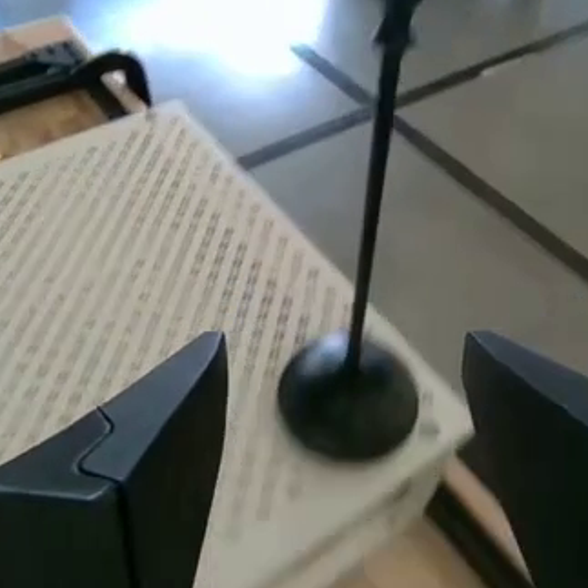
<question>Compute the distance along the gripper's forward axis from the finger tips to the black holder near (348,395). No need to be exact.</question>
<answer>around 0.14 meters</answer>
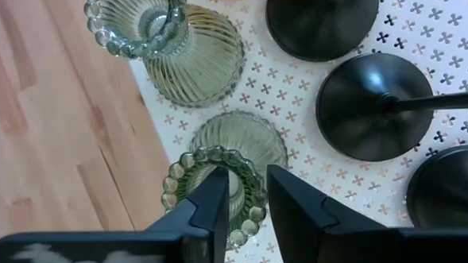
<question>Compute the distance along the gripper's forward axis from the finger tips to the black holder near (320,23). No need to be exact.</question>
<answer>around 0.07 meters</answer>
